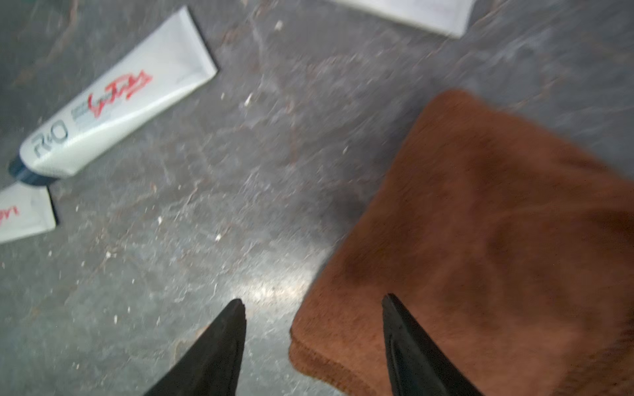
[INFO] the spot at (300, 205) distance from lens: 15.1 cm
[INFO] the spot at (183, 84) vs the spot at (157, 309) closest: the spot at (183, 84)
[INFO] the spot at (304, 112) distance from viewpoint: 14.6 cm
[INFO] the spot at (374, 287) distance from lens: 13.3 cm
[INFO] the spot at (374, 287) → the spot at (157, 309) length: 18.0 cm
